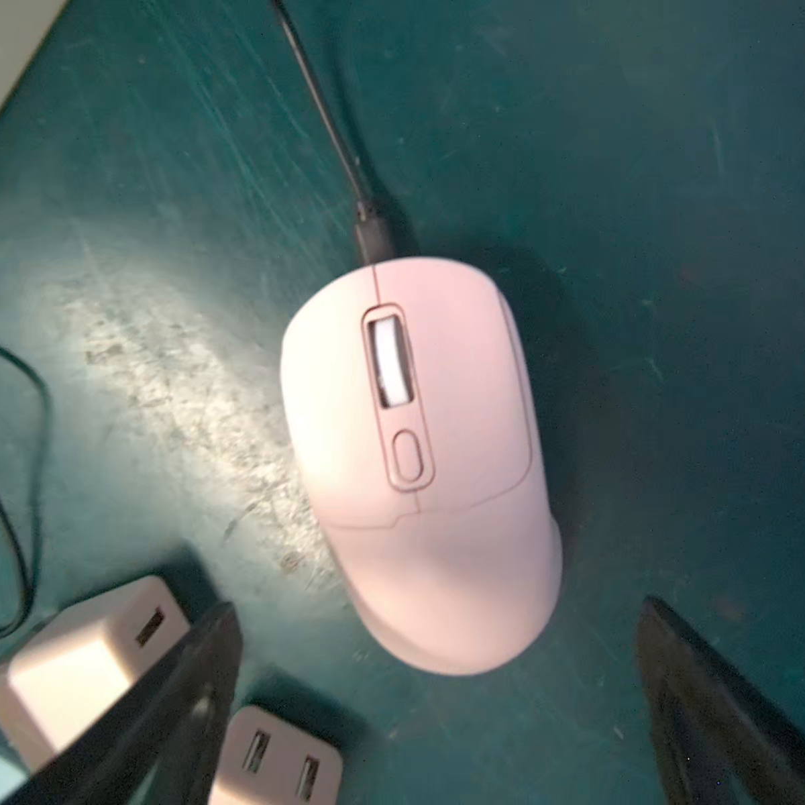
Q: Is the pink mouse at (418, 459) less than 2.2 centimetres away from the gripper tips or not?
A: No
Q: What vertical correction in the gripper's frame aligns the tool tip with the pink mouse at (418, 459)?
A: Up: 3.0 centimetres
